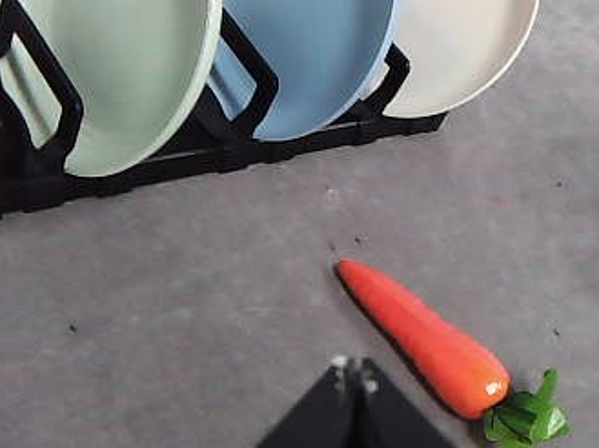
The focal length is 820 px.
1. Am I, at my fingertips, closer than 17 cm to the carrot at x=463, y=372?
no
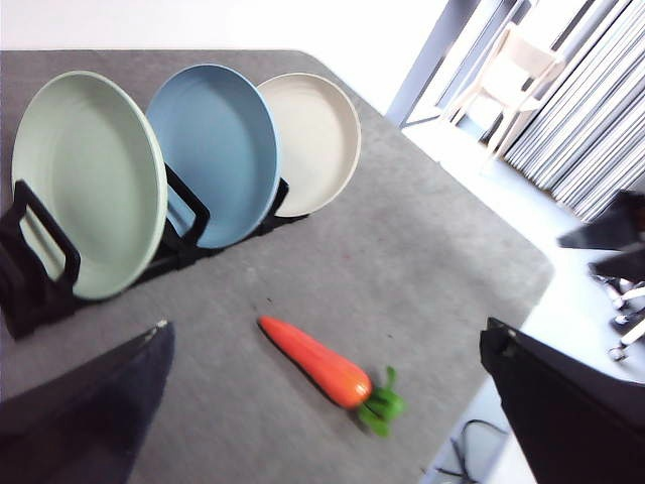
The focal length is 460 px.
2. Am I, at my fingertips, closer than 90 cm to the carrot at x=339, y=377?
yes
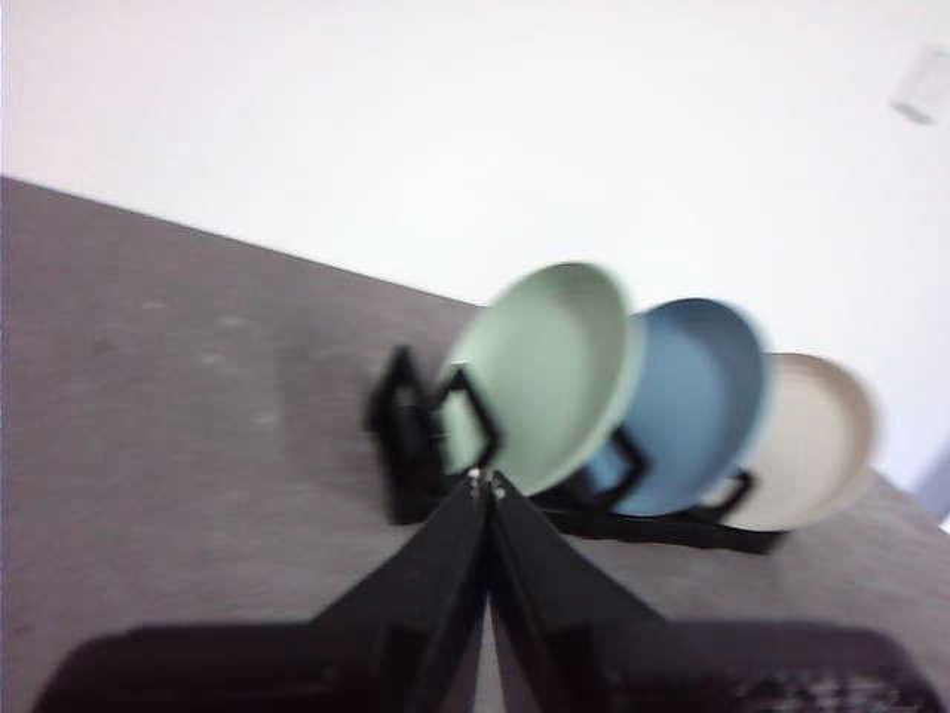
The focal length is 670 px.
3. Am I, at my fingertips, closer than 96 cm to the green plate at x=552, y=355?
yes
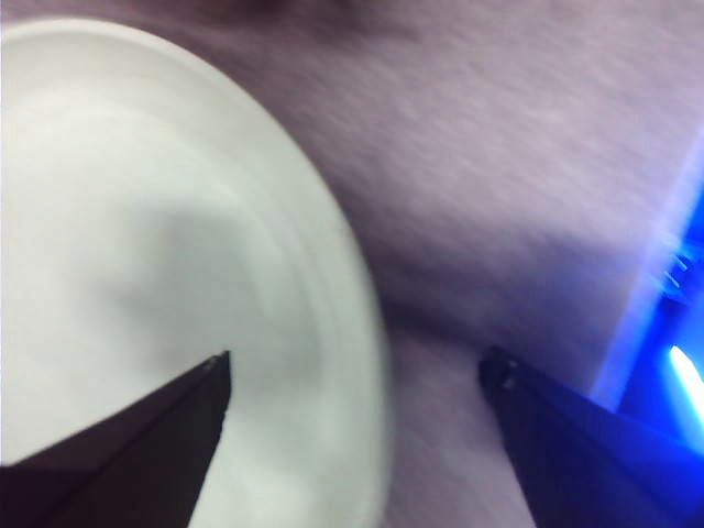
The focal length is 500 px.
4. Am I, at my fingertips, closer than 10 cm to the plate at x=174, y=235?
yes
